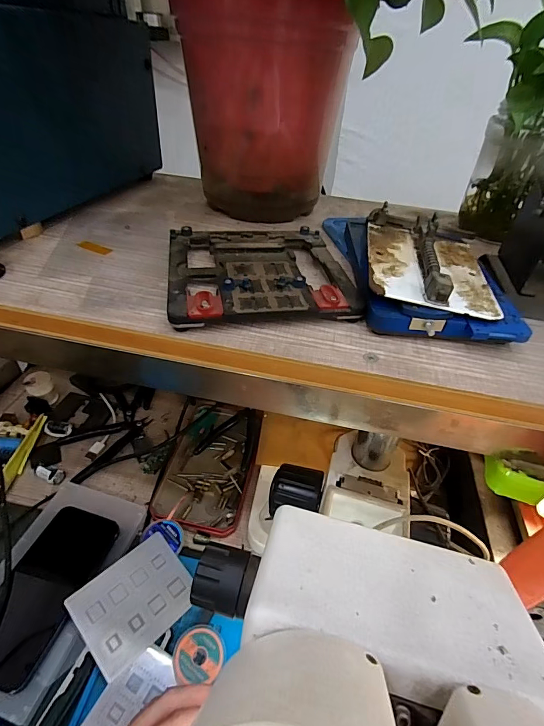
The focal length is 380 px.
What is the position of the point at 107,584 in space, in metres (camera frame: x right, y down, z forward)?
(-0.159, 0.214, 0.363)

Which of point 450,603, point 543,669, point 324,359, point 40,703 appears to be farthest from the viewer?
point 40,703

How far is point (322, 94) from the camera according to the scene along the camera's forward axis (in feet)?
1.001

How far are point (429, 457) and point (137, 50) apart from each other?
541mm

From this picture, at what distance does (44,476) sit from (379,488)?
39.3cm

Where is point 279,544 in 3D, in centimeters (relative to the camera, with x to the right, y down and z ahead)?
(0.3, 8.0, 16.6)

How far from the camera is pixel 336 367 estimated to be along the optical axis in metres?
0.206

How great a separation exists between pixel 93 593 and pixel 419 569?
32.6cm

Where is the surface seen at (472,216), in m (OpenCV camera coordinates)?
(0.189, -0.138, 0.355)

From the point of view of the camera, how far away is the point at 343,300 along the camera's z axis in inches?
9.13

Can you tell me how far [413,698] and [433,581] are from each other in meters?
0.047

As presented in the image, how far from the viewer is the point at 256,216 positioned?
355mm

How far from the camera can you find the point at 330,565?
0.516 ft

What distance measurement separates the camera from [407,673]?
12.3 centimetres

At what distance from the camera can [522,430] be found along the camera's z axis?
22.5 centimetres

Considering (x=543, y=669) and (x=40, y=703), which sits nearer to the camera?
(x=543, y=669)

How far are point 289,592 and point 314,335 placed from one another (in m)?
0.134

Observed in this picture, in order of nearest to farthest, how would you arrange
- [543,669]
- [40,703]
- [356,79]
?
[543,669] → [40,703] → [356,79]

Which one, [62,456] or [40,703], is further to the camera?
[62,456]

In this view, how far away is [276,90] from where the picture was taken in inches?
11.82

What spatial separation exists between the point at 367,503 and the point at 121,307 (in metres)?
0.219

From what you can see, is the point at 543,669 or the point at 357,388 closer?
the point at 543,669

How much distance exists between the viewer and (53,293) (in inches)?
9.36
